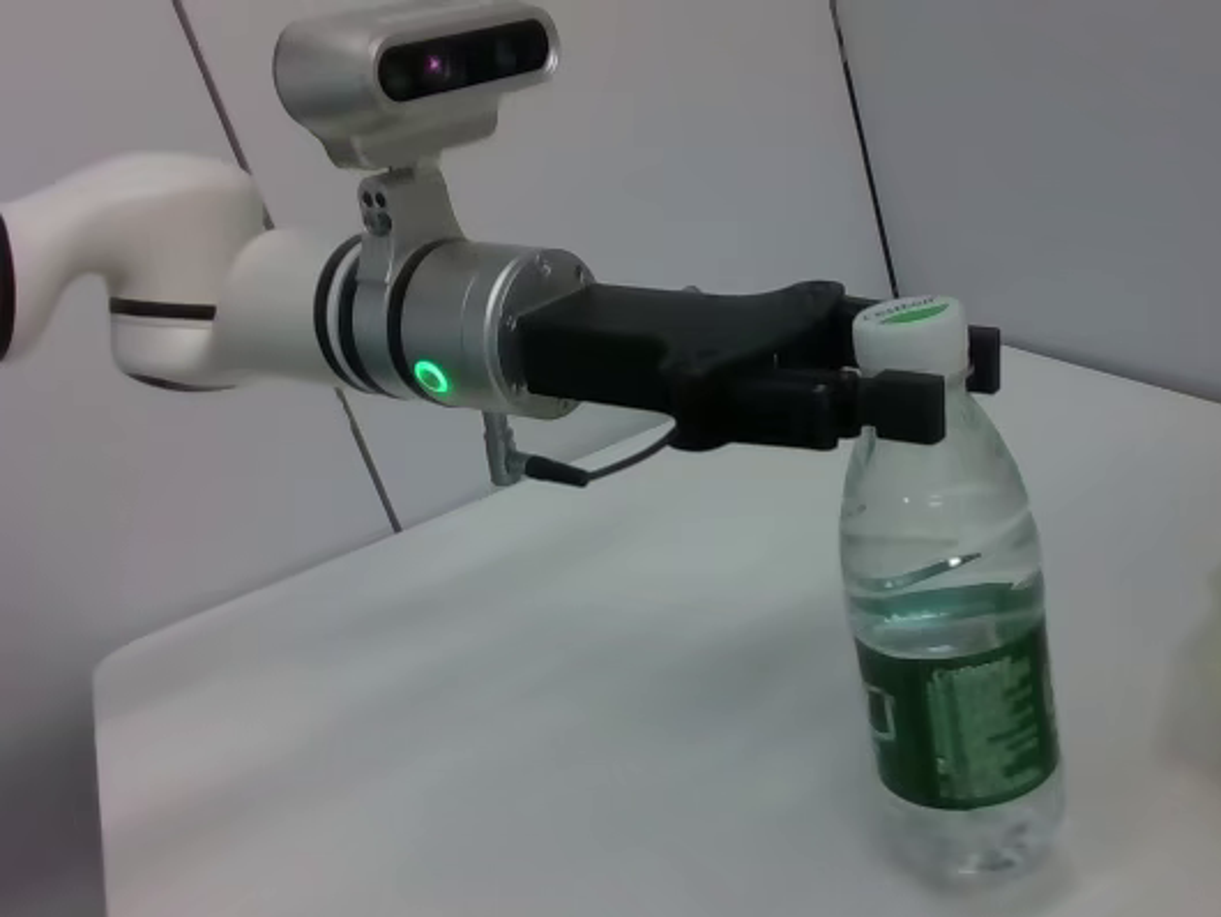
1. real length of the bottle cap at column 918, row 332 in cm? Answer in JSON.
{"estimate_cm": 3.1}
2. Give me the range from the camera to the bottle cap at column 918, row 332. In cm, please. Answer in JSON.
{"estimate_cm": 37.4}
